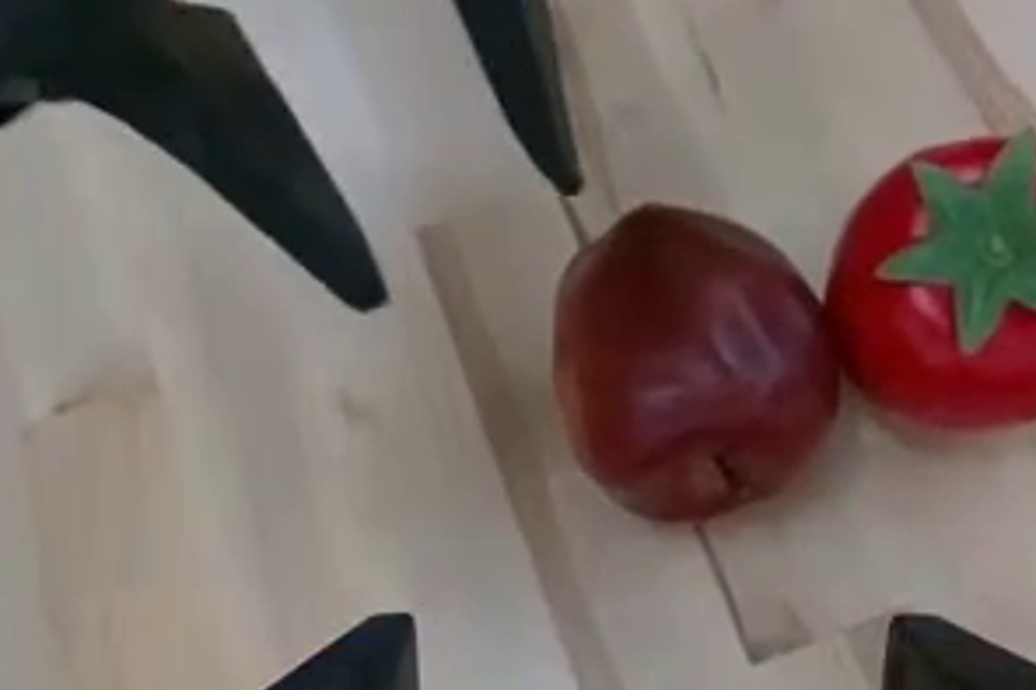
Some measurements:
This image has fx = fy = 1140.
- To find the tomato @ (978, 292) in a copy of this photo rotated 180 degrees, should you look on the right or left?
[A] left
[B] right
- [A]
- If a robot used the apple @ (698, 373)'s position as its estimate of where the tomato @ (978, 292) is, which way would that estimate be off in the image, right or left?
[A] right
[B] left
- [B]
